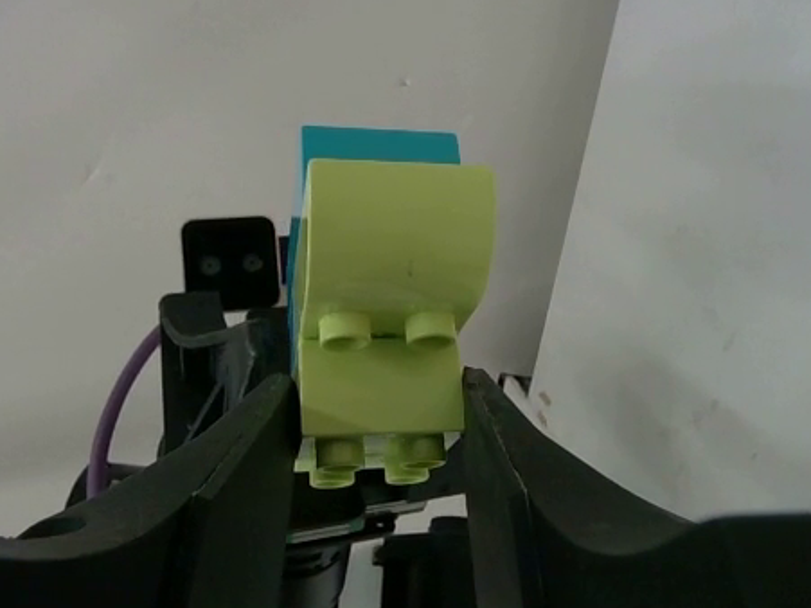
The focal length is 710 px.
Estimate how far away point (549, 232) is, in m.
0.728
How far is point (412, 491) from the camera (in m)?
0.233
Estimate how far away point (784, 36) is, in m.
0.372
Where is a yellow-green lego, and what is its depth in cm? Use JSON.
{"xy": [396, 234], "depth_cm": 12.1}
